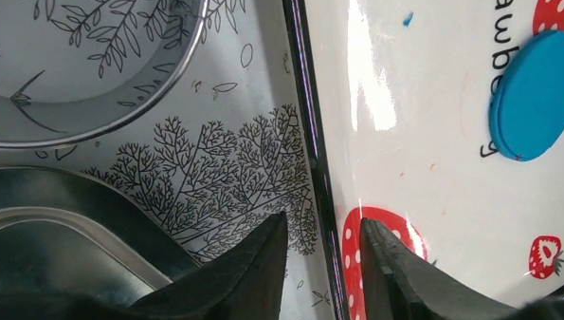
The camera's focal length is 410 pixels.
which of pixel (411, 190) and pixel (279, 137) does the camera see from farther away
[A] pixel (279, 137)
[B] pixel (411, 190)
B
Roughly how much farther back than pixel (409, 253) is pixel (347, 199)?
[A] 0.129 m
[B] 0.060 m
B
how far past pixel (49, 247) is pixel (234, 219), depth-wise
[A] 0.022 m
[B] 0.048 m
A
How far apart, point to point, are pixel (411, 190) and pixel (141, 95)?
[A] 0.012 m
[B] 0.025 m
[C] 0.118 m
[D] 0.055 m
C
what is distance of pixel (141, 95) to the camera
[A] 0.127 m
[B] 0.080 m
A
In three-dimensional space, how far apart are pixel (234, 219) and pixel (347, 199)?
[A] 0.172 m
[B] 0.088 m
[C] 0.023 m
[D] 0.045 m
D
